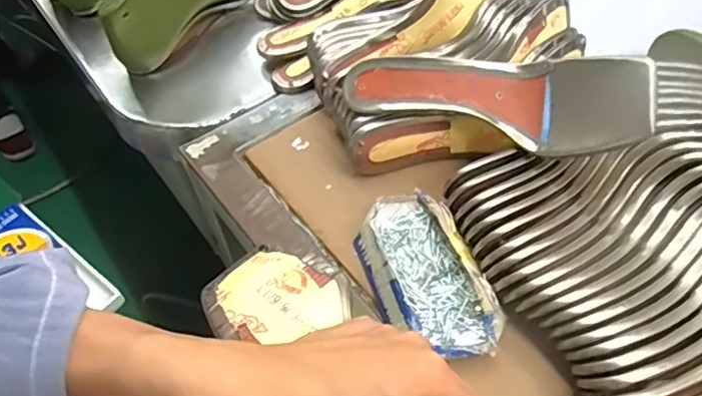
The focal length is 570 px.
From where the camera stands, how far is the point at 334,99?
1.652 ft

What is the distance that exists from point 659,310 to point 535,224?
0.09 m

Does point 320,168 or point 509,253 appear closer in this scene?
point 509,253

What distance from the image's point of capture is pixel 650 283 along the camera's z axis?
0.37 metres

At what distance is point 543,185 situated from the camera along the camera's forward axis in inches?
16.71

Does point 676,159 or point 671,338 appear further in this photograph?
point 676,159

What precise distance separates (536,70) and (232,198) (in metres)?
0.27

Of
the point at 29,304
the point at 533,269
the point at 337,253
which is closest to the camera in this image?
the point at 29,304

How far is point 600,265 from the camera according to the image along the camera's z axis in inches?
14.98

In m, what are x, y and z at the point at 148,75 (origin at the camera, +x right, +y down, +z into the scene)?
(-0.215, -0.130, 0.609)

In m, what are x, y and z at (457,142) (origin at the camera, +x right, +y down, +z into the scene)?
(0.090, -0.047, 0.489)

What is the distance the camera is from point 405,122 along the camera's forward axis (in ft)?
1.55

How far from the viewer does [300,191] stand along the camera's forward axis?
0.49 m

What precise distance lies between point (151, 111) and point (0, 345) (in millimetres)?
416

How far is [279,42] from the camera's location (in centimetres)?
59.7

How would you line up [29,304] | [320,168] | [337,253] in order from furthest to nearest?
[320,168]
[337,253]
[29,304]

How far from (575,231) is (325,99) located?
24.1 centimetres

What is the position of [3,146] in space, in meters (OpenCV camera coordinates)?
(-0.934, -0.137, 1.531)

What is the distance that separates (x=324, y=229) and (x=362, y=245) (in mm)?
38

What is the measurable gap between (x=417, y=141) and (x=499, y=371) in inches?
7.83

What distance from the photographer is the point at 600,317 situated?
1.162 feet

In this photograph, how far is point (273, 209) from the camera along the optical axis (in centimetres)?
47.8
